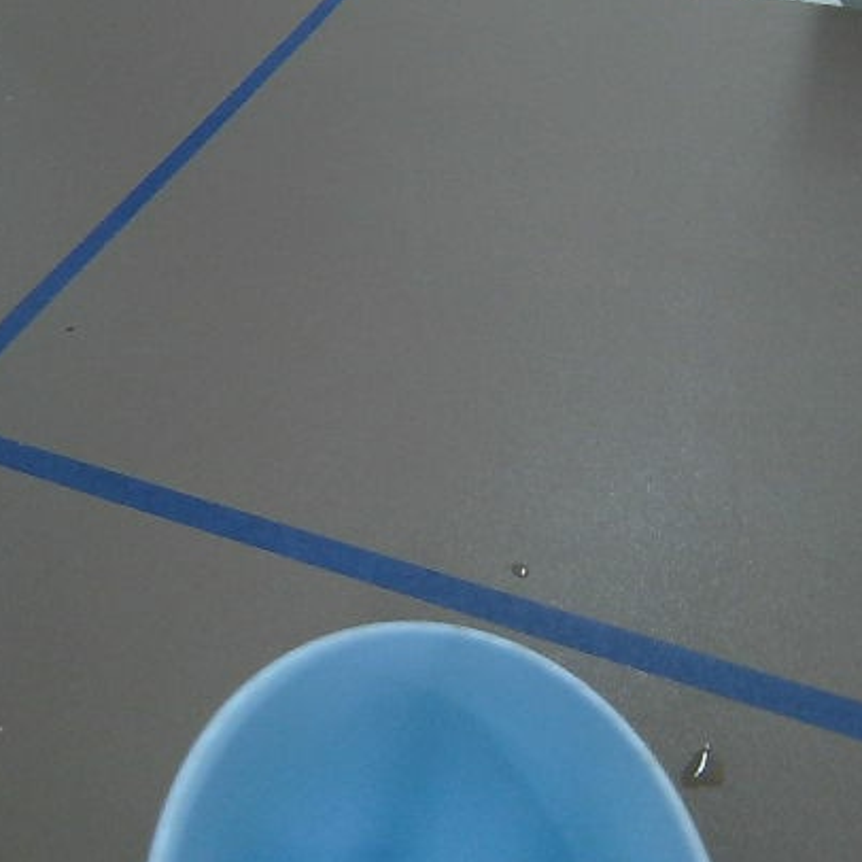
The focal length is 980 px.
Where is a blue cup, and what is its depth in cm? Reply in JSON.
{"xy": [417, 797], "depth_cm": 16.3}
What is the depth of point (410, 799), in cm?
16.3
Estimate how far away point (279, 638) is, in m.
0.249
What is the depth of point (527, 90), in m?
0.436
